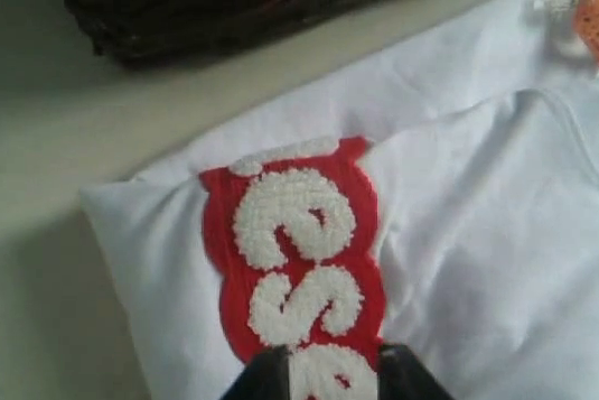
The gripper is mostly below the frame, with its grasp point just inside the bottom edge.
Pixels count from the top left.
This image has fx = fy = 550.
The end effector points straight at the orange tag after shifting 14.4 centimetres to the right and 7.5 centimetres up.
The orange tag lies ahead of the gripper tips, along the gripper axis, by 22.3 centimetres.
